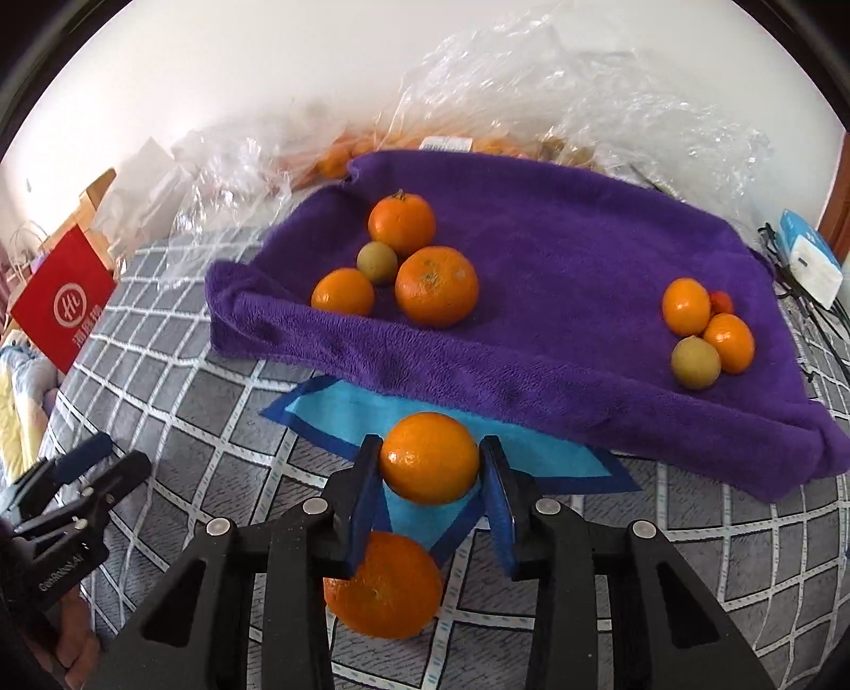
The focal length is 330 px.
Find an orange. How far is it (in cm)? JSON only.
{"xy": [429, 458], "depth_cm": 9.9}
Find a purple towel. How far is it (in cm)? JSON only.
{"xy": [558, 255], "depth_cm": 19.4}
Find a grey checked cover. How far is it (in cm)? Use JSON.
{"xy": [223, 425], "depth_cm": 14.3}
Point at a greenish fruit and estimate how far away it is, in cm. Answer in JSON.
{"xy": [376, 262], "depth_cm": 17.5}
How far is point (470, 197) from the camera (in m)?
0.240
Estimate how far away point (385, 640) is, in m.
0.086
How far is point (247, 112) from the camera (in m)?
0.339
